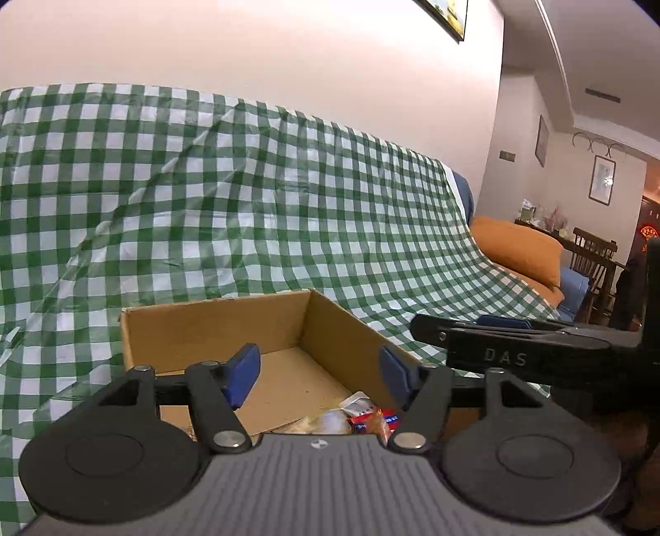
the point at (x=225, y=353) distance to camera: 0.407 metres
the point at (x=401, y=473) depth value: 0.049 metres
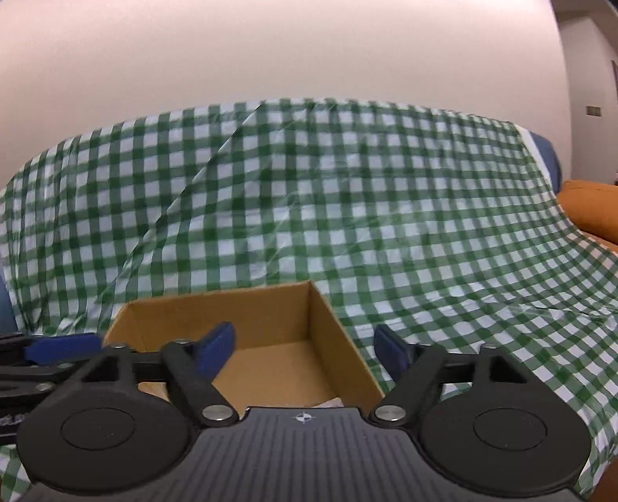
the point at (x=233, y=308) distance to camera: 0.398 metres
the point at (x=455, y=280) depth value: 0.618 metres
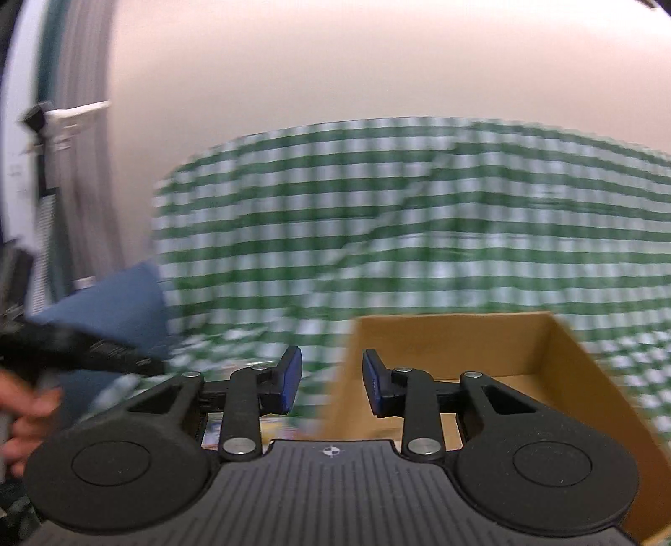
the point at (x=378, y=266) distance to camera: 0.592 metres
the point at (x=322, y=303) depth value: 0.602 metres
